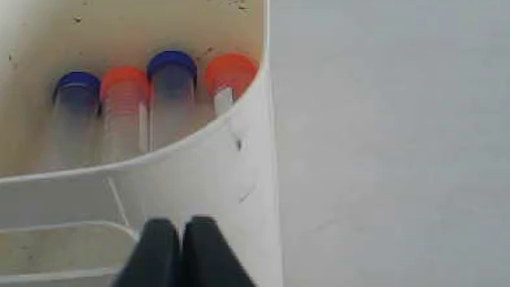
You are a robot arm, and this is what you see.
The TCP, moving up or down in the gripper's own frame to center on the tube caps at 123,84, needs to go 0.073 m down.
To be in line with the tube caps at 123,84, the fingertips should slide 0.037 m to the left.
